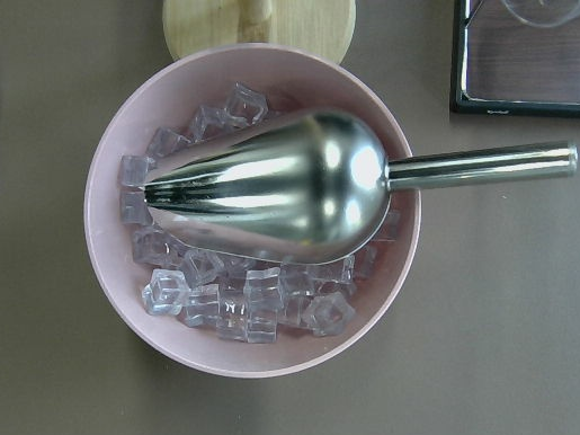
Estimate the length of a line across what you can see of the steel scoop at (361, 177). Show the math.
True span ≈ 7.0 cm
Edge pixels: (339, 111), (378, 227)
Apparent span = √((378 − 339)² + (227 − 111)²) = 122 px
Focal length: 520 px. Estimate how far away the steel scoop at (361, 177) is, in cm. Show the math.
Distance from the camera = focal length × true span / apparent span = 520 × 7.0 / 122 = 29.8 cm
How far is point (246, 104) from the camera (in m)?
0.350
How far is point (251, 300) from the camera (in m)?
0.346
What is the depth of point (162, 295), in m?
0.333
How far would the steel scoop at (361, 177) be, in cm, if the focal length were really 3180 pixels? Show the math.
Distance from the camera = focal length × true span / apparent span = 3180 × 7.0 / 122 = 182.5 cm
